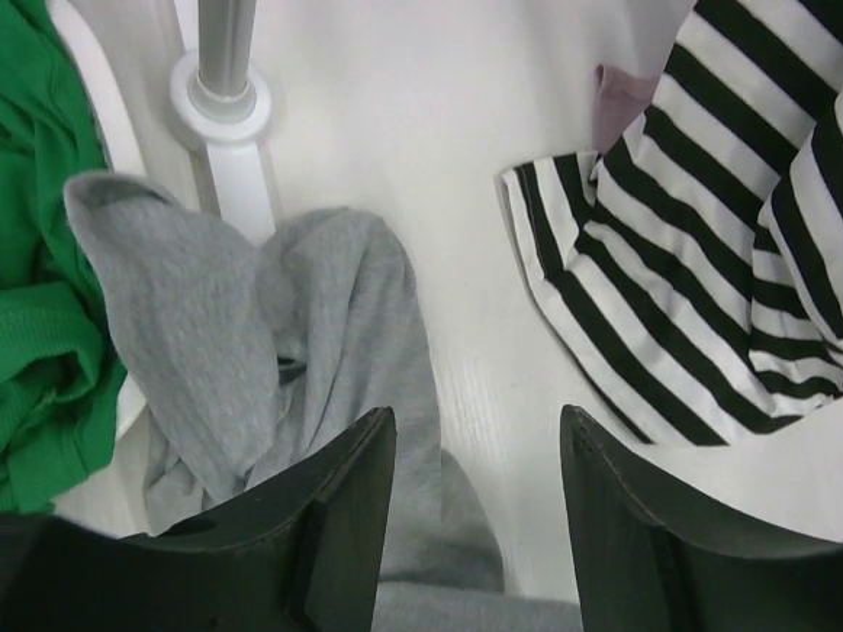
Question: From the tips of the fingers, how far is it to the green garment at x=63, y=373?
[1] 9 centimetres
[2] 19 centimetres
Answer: 2

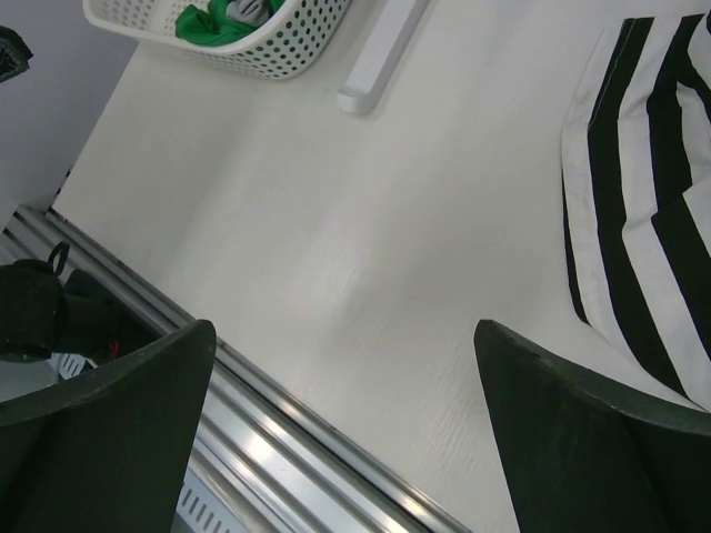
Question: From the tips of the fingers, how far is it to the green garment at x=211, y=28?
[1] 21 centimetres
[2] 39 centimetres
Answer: 2

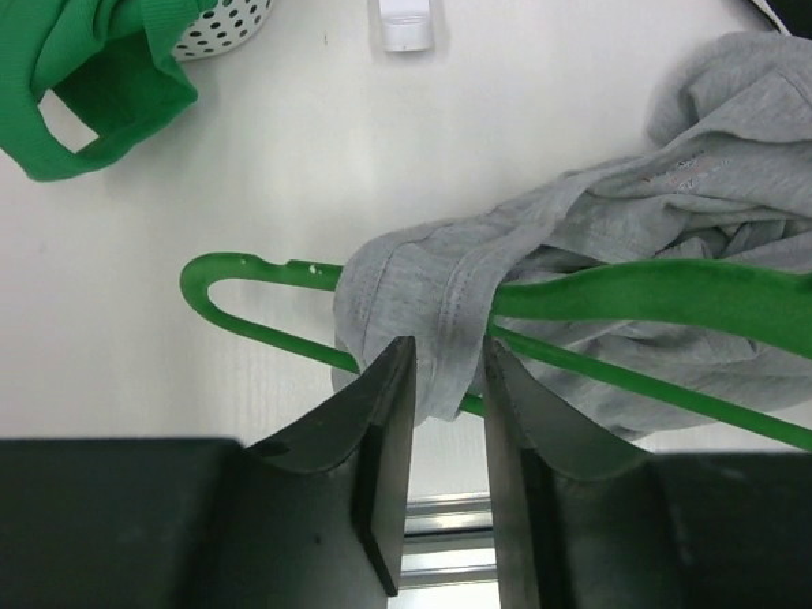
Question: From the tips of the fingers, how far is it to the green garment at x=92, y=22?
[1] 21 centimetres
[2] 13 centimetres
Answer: 1

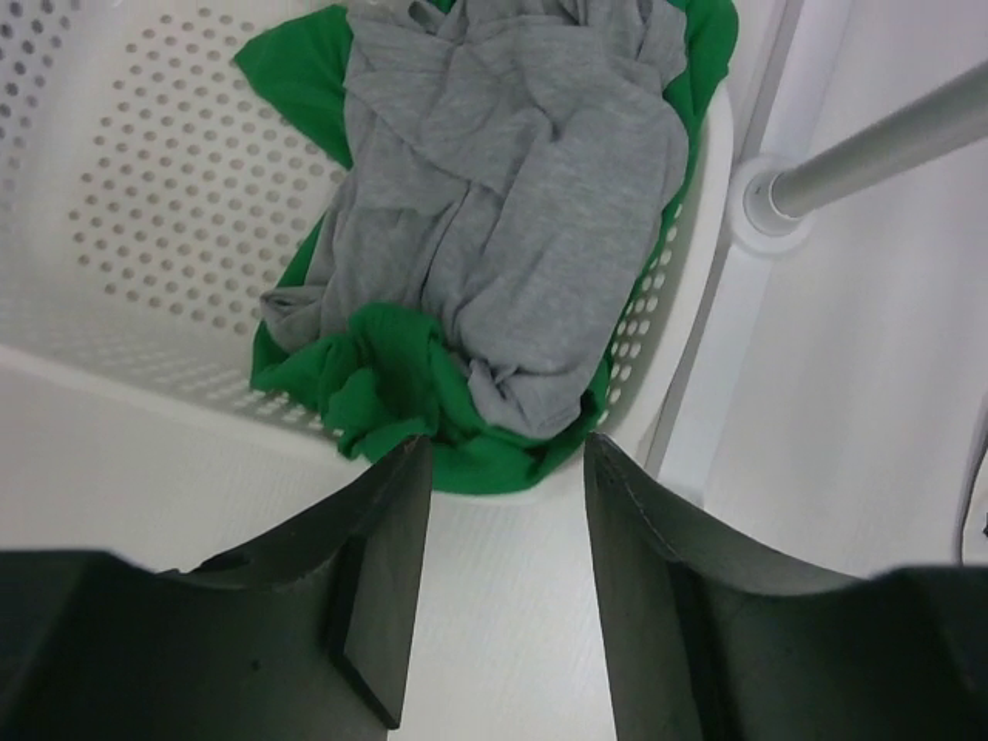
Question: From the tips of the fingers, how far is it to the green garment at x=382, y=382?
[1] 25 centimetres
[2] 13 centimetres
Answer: 2

